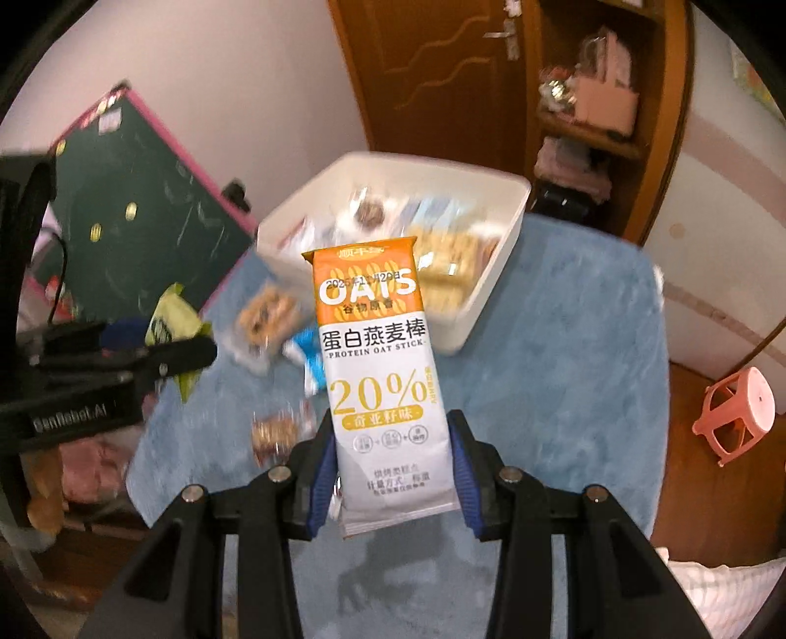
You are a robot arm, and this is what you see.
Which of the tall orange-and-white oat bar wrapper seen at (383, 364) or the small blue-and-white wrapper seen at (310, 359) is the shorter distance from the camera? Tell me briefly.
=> The tall orange-and-white oat bar wrapper, it seems.
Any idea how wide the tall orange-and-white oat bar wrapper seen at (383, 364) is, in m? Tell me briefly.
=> 0.040 metres, roughly.
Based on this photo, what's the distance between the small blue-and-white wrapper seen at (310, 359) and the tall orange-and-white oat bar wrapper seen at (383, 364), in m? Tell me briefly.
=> I'd say 0.228 metres.
